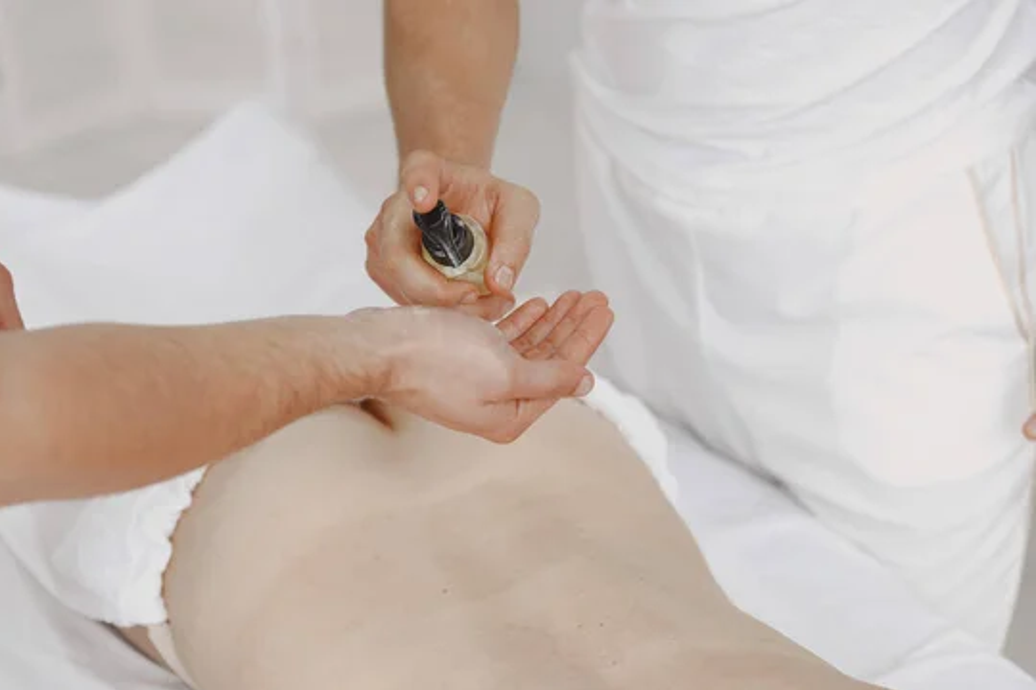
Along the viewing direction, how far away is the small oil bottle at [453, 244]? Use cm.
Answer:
157.1 cm
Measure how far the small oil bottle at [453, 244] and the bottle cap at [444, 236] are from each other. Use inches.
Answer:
0.4 in
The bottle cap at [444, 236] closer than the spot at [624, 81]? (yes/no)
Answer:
Yes
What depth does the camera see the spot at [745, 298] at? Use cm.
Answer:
191.2 cm
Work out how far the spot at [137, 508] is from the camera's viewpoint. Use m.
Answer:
1.640 m
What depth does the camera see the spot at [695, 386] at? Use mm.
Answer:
2015 mm
